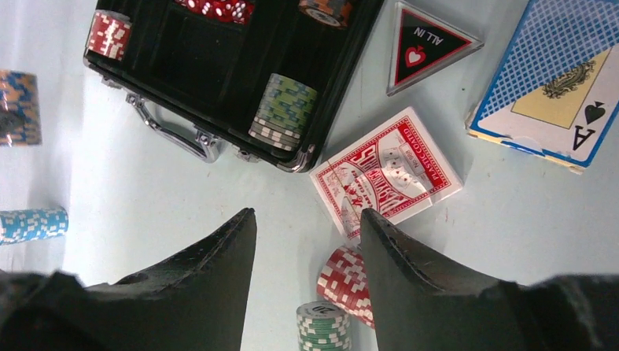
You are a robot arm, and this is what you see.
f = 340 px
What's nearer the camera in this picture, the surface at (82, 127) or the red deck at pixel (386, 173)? red deck at pixel (386, 173)
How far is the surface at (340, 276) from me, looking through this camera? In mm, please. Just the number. 228
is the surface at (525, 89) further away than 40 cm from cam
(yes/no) No
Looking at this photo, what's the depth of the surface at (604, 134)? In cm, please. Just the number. 18.1
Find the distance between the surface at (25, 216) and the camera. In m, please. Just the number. 0.396
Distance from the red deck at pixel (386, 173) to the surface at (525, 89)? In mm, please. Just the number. 95
